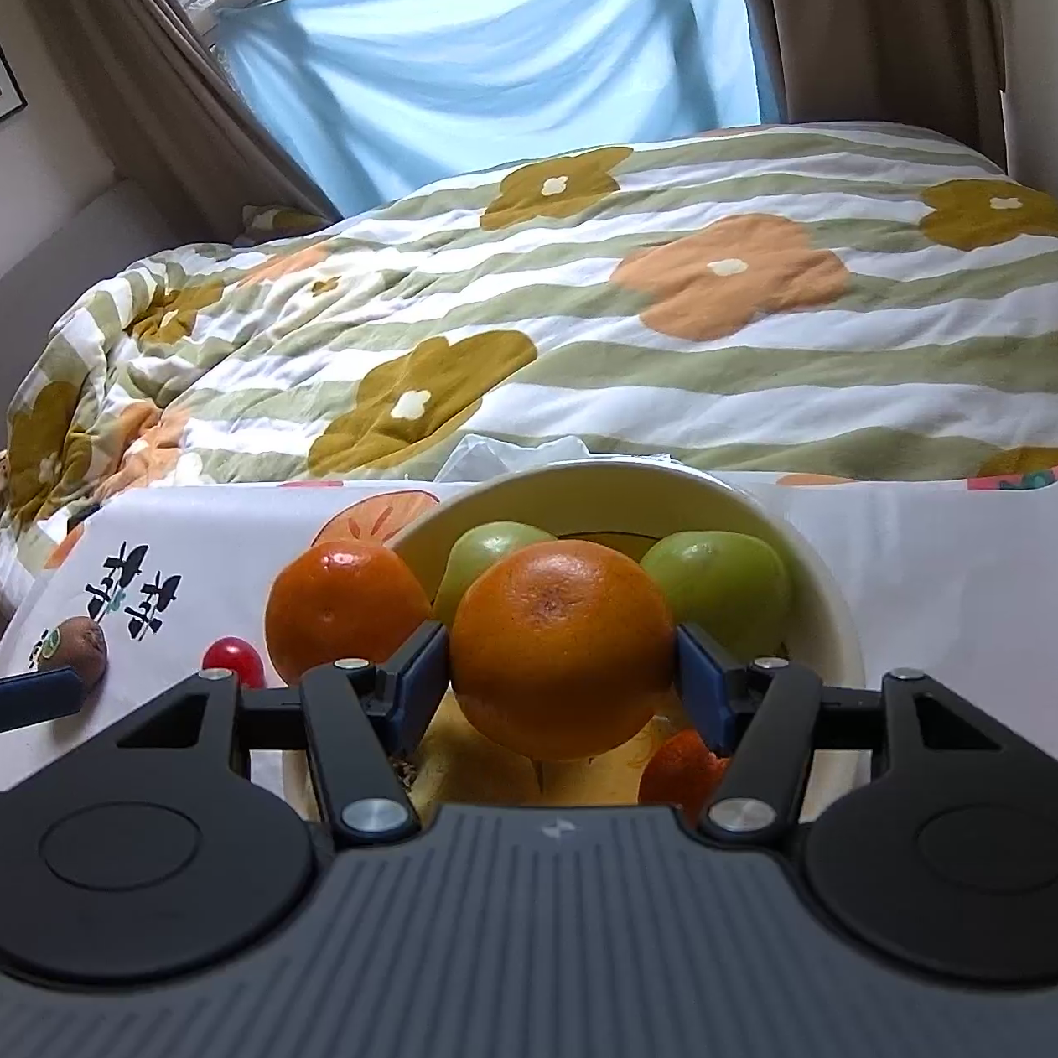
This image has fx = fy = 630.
A grasp on the small orange fruit @ (563, 635) requires a jaw opening of about 4.7 cm.
In camera coordinates, the kiwi has a depth of 29.1 cm.
